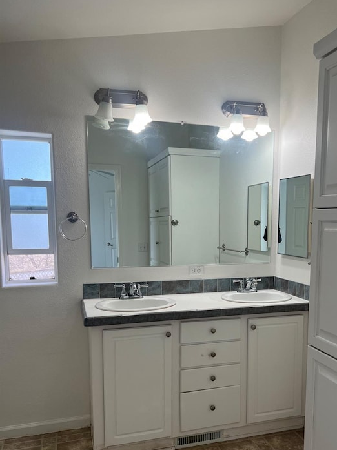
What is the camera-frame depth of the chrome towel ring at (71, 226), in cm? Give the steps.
Opposite edges: (63, 219), (82, 238)
Physical span across the line of sight ≈ 17.3 cm
Span in pixels = √((82 - 63)² + (238 - 219)²) = 27 px
Focal length ≈ 410 px
Depth = focal length × physical span / span in pixels = 410 × 17.3 / 27 = 262.7 cm
